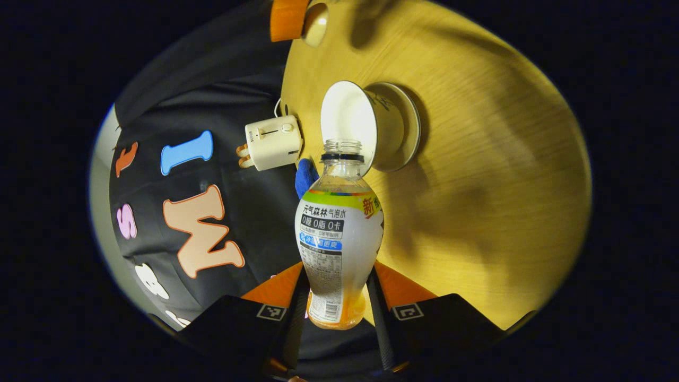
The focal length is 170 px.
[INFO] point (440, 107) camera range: 9 cm.
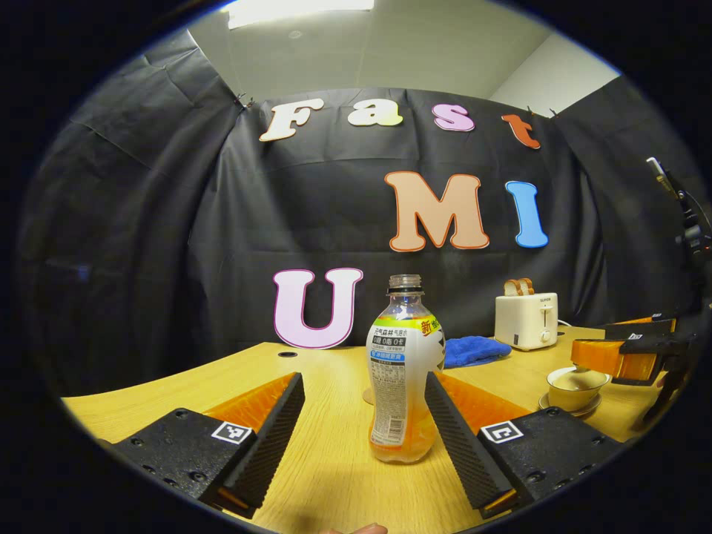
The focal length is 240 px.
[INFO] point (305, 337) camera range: 70 cm.
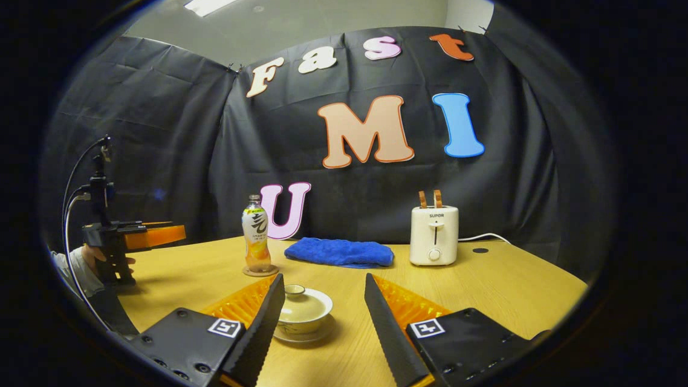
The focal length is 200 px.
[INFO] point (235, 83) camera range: 113 cm.
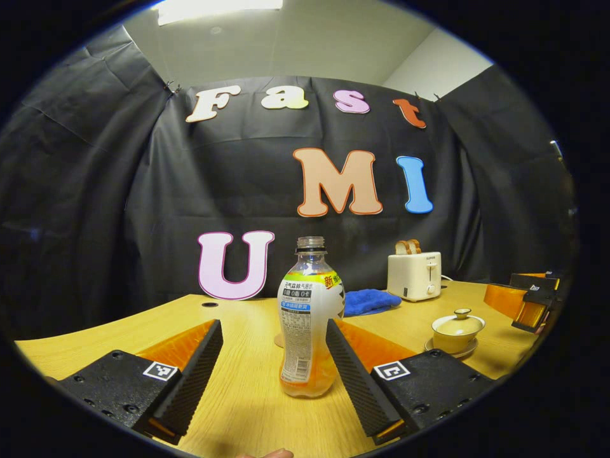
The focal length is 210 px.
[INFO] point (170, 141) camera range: 71 cm.
